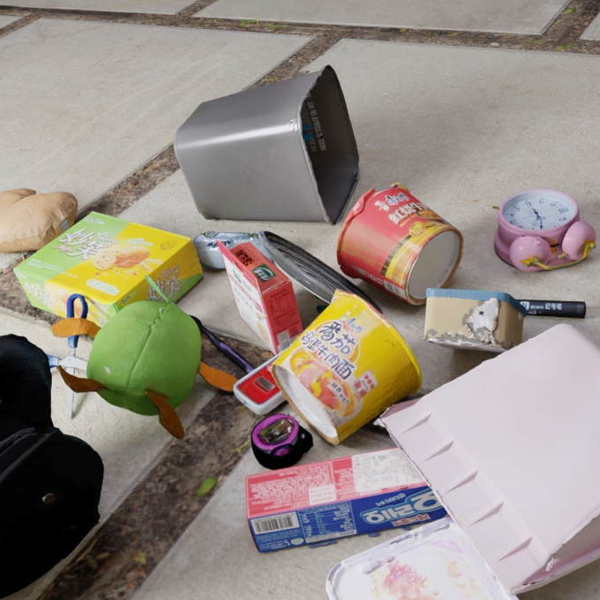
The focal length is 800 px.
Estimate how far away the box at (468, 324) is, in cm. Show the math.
Opposite edges: (425, 315), (523, 324)
Physical span: about 10.6 cm
Span in pixels = sqrt((523 - 425)^2 + (324 - 315)^2) = 98 px
Distance = focal length * physical span / span in pixels = 800 * 10.6 / 98 = 86.5 cm
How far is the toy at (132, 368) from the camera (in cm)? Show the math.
Opposite edges: (66, 311), (233, 386)
Physical span: about 21.2 cm
Span in pixels = sqrt((233 - 66)^2 + (386 - 311)^2) = 183 px
Distance = focal length * physical span / span in pixels = 800 * 21.2 / 183 = 92.7 cm
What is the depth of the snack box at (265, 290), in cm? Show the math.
Opposite edges: (246, 241), (280, 352)
Physical span: about 14.2 cm
Span in pixels = sqrt((280 - 246)^2 + (352 - 241)^2) = 116 px
Distance = focal length * physical span / span in pixels = 800 * 14.2 / 116 = 97.9 cm
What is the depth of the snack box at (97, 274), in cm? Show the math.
Opposite edges: (23, 291), (191, 239)
Physical span: about 24.4 cm
Span in pixels = sqrt((191 - 23)^2 + (291 - 239)^2) = 176 px
Distance = focal length * physical span / span in pixels = 800 * 24.4 / 176 = 110.9 cm
